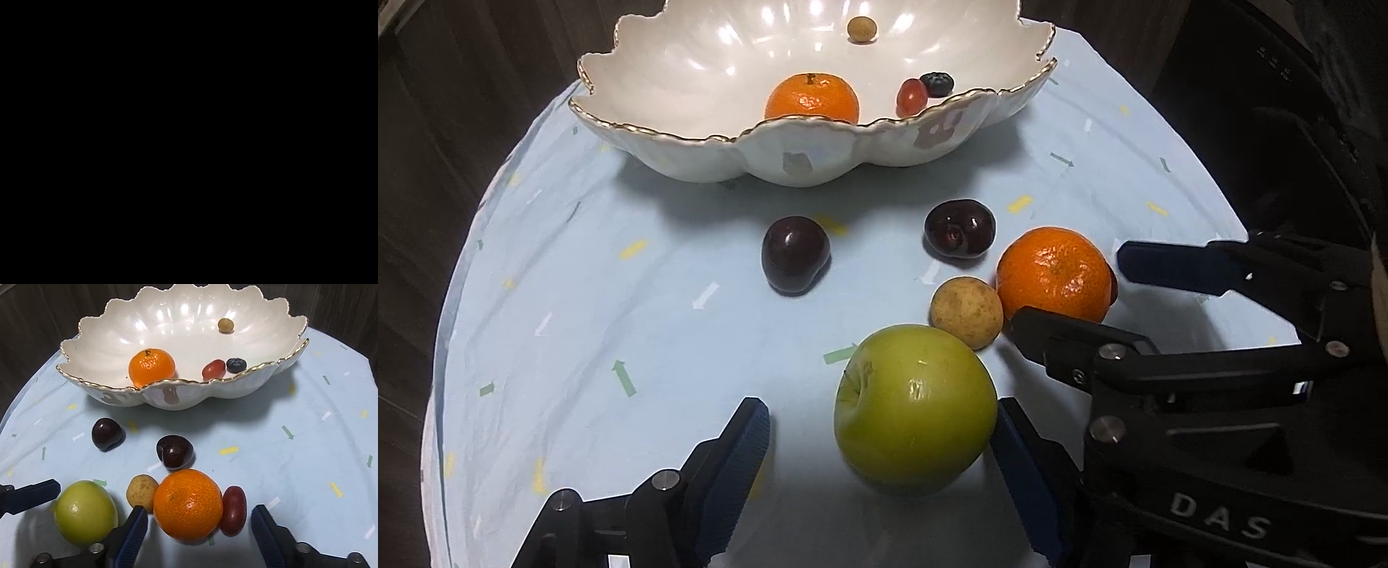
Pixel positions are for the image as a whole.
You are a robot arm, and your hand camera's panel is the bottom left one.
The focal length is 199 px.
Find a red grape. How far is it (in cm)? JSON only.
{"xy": [233, 511], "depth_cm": 12.4}
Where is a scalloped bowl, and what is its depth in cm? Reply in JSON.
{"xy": [267, 311], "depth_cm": 20.5}
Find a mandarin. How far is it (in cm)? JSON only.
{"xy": [188, 505], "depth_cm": 11.0}
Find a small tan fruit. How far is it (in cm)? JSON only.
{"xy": [142, 493], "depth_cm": 12.9}
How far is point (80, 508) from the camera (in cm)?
10.5
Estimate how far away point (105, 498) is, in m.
0.124
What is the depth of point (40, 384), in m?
0.237
